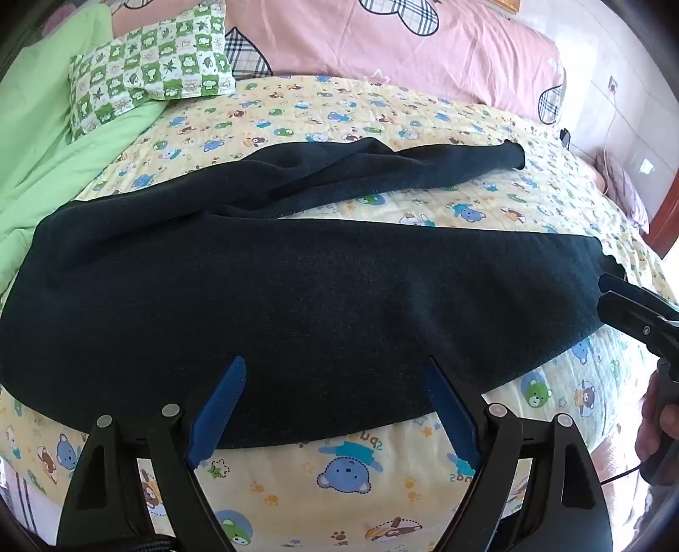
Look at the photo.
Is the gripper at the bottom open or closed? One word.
Open

Report the depth value at the dark navy knitted pants at (297, 289). Use meters.
about 0.166 meters

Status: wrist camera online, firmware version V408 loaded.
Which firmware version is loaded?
Version V408

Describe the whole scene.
A pair of dark pants is laid across a bed with a pale yellow cartoon-print sheet. Behind it are a pink cushion, a green and white pillow and light green bedding. Black gripper jaws with blue tips reach in from the bottom, and a hand holds another black device at the right.

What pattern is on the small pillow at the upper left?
It has a green and white checked pattern with little cartoon figures.

